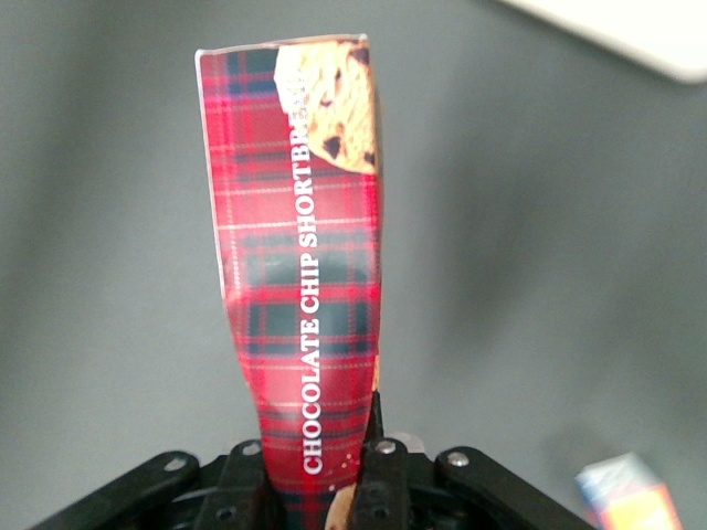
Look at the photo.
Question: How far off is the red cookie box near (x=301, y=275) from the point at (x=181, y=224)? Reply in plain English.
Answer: About 15.0 inches.

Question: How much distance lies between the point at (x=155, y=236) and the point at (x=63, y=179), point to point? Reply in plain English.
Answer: It comes to 4.3 inches.

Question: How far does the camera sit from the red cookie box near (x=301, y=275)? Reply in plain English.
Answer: Maybe 3.9 inches.

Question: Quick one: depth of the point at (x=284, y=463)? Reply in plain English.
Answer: The depth is 4.1 inches.

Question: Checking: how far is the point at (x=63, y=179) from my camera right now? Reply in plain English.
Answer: I'd estimate 17.2 inches.

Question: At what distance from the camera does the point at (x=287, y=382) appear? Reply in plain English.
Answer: It's roughly 4.0 inches from the lens.

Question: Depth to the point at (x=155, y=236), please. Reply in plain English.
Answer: Roughly 17.4 inches from the viewpoint.

